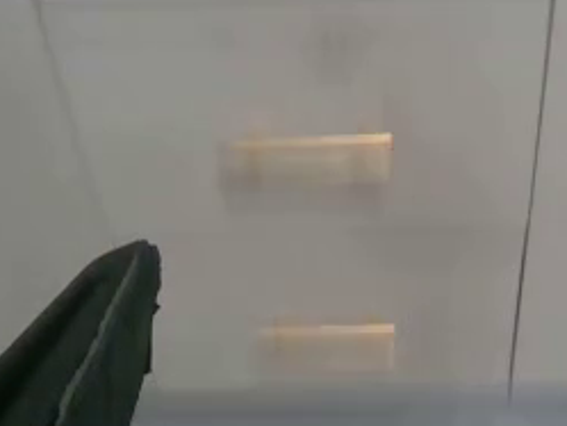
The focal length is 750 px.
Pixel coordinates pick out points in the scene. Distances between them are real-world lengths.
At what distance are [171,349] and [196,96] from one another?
1.034ft

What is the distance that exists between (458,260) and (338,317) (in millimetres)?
149

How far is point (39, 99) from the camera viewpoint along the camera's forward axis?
2.242ft

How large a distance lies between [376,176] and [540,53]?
183 mm

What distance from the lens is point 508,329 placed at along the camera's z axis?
2.634 ft

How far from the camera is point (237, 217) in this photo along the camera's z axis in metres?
0.739

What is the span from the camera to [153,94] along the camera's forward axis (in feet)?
2.204

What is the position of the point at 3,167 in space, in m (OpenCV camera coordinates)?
(-0.254, -0.039, 0.733)

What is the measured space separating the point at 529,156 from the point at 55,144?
43.1 centimetres

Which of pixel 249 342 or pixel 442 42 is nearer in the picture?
pixel 442 42

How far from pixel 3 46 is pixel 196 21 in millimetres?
162

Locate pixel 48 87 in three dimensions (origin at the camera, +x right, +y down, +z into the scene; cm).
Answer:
(-19.6, -10.4, 67.6)

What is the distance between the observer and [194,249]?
76.8 cm

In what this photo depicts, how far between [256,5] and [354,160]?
16.1 cm

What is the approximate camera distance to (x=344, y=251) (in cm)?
75.4

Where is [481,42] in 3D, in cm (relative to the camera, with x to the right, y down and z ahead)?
(16.6, -14.2, 61.9)

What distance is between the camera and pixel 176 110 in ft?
2.225

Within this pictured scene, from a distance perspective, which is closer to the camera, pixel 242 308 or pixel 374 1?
pixel 374 1

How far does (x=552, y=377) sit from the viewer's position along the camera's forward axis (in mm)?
841

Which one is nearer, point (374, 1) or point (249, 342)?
point (374, 1)

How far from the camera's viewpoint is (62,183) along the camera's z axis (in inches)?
28.90
